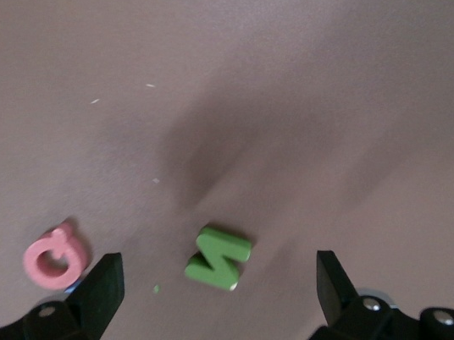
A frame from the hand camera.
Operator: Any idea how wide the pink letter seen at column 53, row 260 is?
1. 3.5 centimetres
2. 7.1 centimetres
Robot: 1
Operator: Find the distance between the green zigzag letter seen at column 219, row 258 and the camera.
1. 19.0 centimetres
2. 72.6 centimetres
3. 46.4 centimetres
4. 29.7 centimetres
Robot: 1
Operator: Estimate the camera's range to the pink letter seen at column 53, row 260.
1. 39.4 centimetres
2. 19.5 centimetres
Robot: 2
